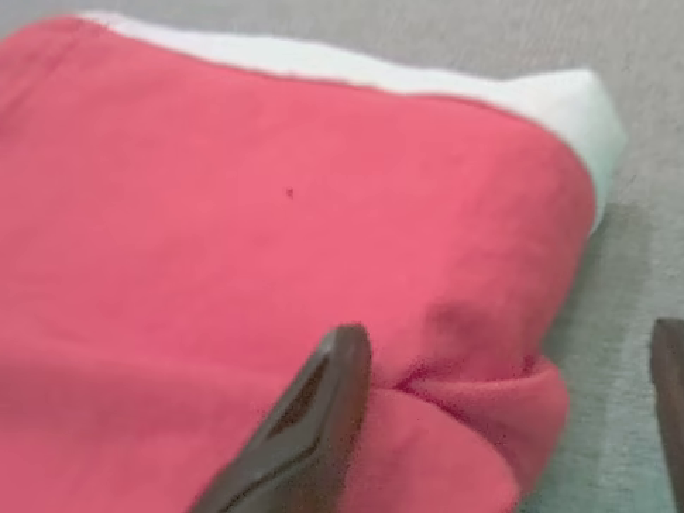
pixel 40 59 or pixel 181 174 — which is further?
pixel 40 59

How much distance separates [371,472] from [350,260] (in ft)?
0.13

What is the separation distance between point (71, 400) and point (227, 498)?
5.5 cm

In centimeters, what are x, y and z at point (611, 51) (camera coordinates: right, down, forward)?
(8.2, -6.4, 20.3)

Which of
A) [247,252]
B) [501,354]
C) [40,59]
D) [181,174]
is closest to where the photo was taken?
[501,354]

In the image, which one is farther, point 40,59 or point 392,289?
point 40,59

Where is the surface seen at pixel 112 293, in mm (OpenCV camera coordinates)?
(-41, 7, 140)

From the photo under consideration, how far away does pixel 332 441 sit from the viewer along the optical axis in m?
0.09

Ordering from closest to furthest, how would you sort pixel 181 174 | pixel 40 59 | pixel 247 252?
pixel 247 252
pixel 181 174
pixel 40 59

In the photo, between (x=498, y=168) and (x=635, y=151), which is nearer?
(x=498, y=168)

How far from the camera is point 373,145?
0.477 feet

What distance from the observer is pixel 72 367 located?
127mm

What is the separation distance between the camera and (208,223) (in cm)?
14.6

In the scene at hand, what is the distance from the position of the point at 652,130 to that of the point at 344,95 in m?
0.08

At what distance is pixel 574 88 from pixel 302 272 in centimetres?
7.0

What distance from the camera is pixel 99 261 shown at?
0.482 ft

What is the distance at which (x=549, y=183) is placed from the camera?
0.421ft

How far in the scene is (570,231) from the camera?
13.1 cm

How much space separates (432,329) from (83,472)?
0.06 metres

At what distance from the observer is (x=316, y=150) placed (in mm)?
150

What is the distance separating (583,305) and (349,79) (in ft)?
0.24

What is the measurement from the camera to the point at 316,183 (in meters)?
0.14

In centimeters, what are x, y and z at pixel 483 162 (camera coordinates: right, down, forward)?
(2.6, -1.8, 13.0)
